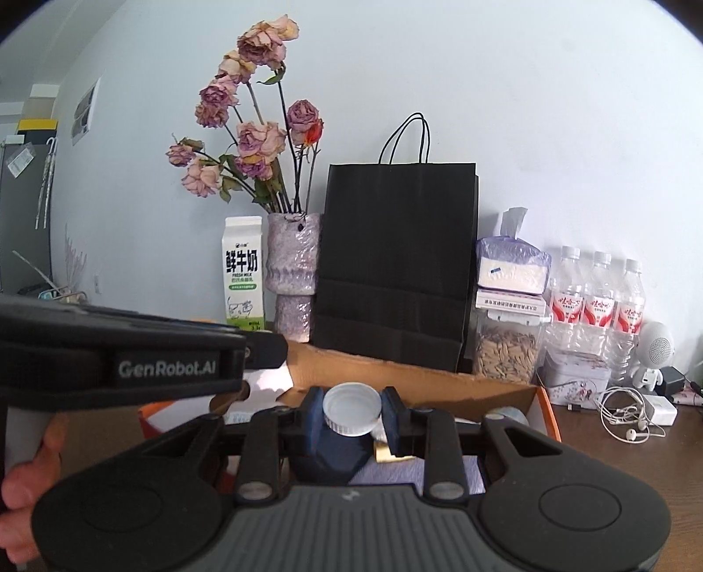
Input: How far is it from the spot at column 298, row 380 over to the spot at column 524, row 421? [cm] Answer in JSON.
Output: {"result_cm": 28.3}
Input: In this picture, how far from the camera is the spot at column 357, row 359? [cm] Answer in JSON.
Output: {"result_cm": 38.4}
Input: How far does the spot at column 573, row 128 lie from the point of view of this shot? [cm] Answer in JSON.
Output: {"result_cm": 40.0}
Input: What's the distance to the spot at column 291, row 365 from the camera position? [cm] Answer in JSON.
Output: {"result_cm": 42.4}
Input: Estimate the extra distance from the camera to the spot at column 298, row 380 compared with the spot at column 524, row 421. [cm] Answer in JSON.
Output: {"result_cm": 15.9}
